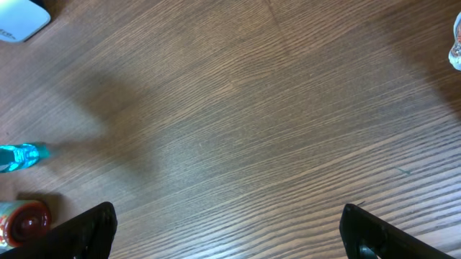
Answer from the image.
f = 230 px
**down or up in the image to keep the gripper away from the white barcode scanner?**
down

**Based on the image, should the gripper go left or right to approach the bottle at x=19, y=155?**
left

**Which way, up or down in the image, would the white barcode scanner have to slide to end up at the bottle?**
down

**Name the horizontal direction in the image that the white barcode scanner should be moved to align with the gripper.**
right

